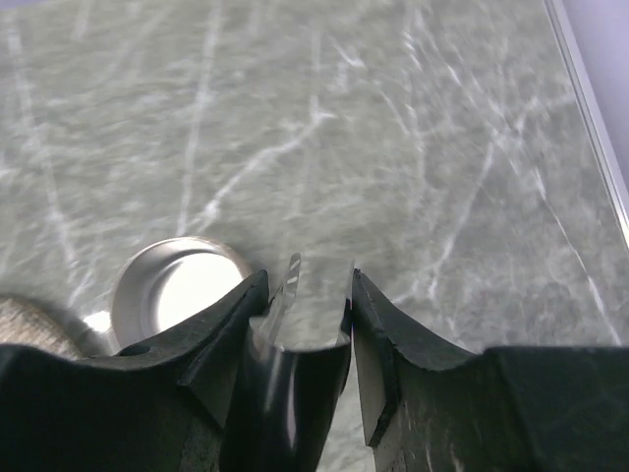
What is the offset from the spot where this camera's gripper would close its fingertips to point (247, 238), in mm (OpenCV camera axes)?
(-64, -14, 211)

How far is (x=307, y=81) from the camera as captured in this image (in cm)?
39.0

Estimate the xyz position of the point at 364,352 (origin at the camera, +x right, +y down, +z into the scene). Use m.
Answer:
(0.012, 0.032, 0.106)

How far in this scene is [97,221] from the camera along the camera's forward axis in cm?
36.9

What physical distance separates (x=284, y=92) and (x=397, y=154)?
0.130m

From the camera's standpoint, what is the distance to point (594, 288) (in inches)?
13.33

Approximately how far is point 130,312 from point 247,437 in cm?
24.8

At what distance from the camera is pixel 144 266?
32.2 centimetres

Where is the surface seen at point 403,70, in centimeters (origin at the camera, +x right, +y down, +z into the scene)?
(8.3, -16.5, 38.9)

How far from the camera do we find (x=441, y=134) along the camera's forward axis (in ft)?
1.225

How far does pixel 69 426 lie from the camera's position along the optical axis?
0.041 m

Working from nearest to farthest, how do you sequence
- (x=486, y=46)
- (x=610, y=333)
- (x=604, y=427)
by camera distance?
(x=604, y=427), (x=610, y=333), (x=486, y=46)

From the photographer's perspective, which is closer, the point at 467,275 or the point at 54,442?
the point at 54,442

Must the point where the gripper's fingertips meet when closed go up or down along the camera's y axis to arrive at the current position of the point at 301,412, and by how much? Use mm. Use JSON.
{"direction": "down", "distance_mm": 34}

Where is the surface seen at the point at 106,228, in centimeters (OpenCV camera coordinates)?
(-20.6, -0.5, 36.7)

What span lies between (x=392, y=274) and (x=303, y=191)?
0.373 ft

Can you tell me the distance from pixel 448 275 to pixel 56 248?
0.368 metres

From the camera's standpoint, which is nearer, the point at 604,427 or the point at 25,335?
the point at 604,427

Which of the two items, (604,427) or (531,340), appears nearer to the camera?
(604,427)

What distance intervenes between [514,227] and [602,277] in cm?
8.7

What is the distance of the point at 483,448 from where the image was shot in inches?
1.40

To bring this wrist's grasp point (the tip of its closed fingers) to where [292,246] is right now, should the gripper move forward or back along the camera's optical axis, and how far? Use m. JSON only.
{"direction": "forward", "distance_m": 0.207}

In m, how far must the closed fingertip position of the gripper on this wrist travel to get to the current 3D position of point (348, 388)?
0.215

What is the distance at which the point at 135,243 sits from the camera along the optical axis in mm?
363

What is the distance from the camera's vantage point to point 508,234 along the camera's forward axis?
0.351m

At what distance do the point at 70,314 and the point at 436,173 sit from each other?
0.365 meters

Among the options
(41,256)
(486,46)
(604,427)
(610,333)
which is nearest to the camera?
(604,427)
